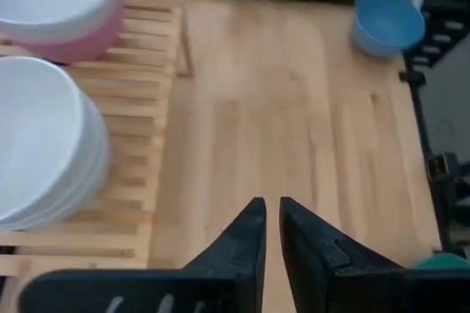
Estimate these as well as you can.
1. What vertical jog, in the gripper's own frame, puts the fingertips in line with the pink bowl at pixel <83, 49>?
up: 6.5 cm
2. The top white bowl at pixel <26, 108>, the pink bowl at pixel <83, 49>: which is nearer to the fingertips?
the top white bowl
